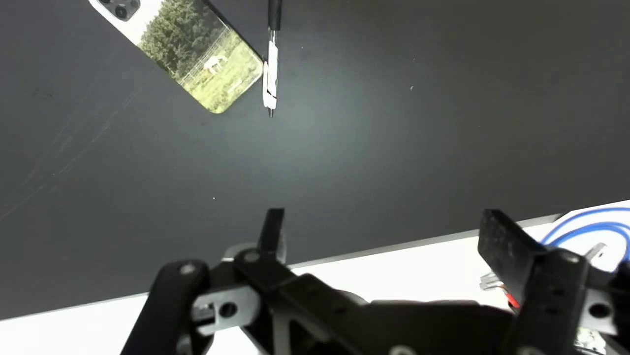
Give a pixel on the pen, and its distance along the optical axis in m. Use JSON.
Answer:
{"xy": [273, 57], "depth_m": 0.354}

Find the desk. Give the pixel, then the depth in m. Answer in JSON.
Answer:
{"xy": [393, 148], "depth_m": 0.429}

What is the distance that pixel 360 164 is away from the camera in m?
0.435

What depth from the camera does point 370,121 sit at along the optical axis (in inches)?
16.01

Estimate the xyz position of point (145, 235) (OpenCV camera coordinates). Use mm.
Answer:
(-211, 70, 446)

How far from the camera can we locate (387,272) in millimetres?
539

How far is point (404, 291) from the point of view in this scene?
1.860 ft

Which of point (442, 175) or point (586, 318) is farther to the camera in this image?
point (442, 175)

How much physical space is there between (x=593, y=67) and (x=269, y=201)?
40.5cm

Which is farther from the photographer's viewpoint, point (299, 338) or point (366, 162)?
point (366, 162)

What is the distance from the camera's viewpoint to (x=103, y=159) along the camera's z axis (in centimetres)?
38.8

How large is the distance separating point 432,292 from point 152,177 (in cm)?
44.6

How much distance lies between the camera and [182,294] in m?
0.096

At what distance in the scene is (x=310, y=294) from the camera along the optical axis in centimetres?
9.0

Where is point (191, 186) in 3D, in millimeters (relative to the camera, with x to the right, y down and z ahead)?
(-145, 9, 419)

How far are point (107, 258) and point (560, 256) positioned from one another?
48.9 centimetres

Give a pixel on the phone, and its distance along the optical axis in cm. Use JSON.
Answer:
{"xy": [184, 49], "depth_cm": 33.5}

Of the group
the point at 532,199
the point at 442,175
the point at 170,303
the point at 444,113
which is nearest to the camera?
the point at 170,303

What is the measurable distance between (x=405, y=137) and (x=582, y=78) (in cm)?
21.3

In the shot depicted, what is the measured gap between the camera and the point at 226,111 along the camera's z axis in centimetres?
37.8
